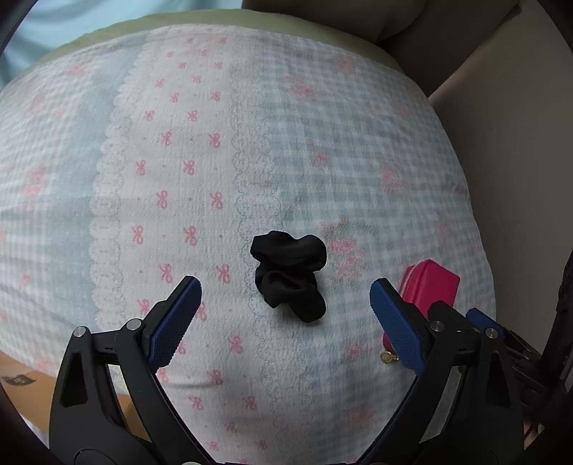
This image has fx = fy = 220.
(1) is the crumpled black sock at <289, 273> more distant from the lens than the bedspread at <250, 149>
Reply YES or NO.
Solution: NO
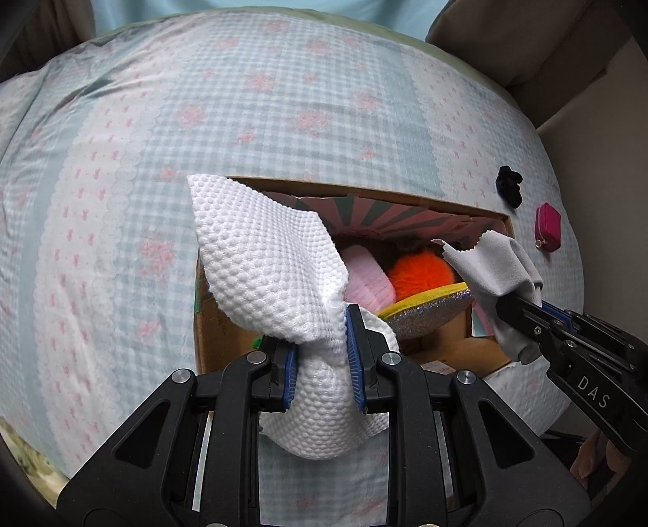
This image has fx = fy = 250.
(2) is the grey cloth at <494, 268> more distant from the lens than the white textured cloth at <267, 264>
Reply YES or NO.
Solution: YES
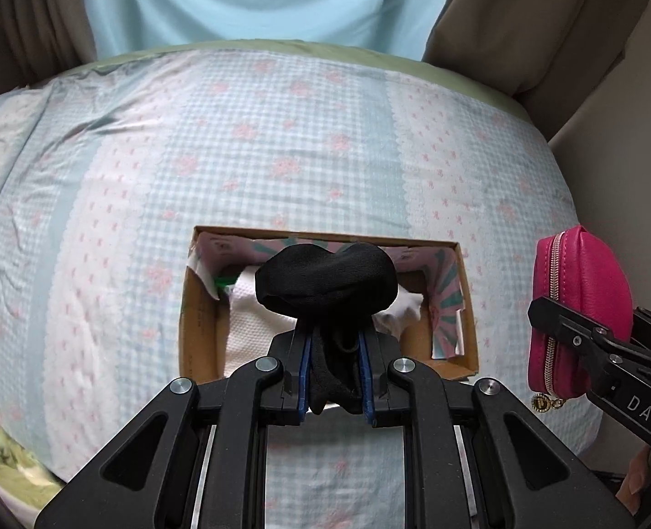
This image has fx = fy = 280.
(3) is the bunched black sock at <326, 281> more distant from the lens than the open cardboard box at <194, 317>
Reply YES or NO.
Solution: NO
